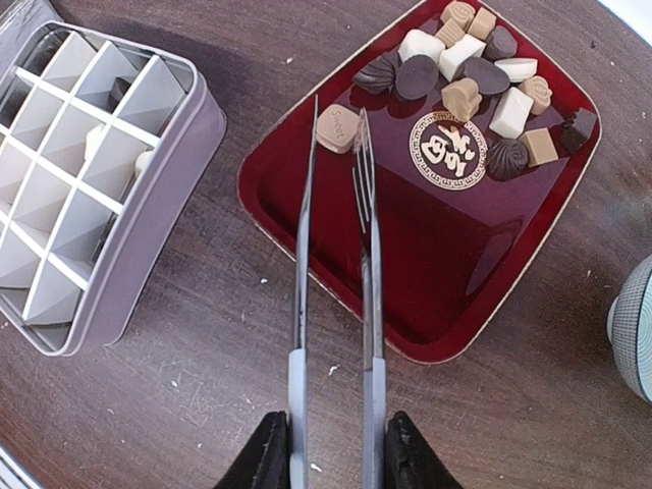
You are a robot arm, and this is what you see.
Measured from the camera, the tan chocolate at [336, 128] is 0.200m away.
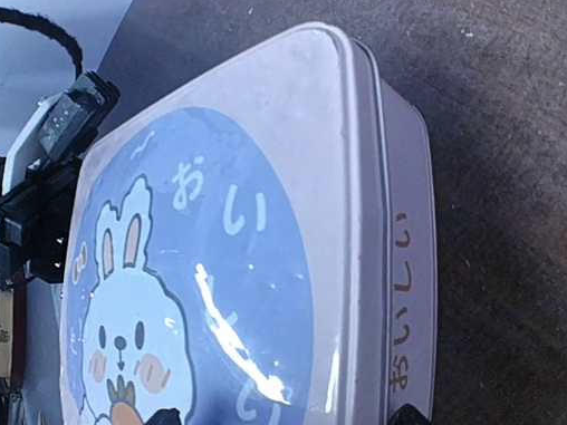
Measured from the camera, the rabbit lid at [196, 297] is 0.101m away.
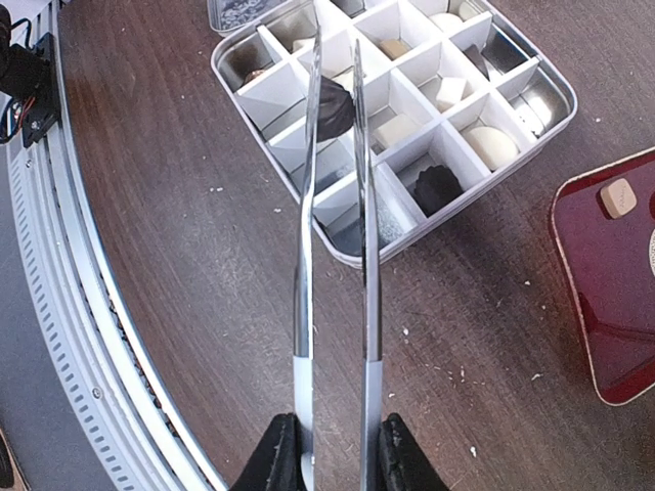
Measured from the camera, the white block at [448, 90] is 0.196m away.
